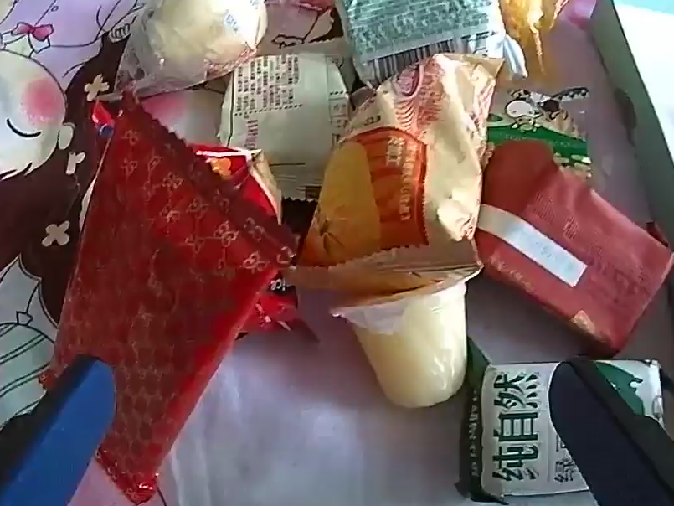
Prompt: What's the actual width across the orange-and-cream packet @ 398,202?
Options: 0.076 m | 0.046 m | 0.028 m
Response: 0.046 m

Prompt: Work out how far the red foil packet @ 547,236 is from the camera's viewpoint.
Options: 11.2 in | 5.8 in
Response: 5.8 in

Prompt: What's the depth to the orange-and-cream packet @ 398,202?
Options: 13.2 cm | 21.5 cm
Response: 13.2 cm

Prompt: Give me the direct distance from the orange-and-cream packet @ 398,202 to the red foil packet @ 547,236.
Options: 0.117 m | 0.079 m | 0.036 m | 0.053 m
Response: 0.053 m

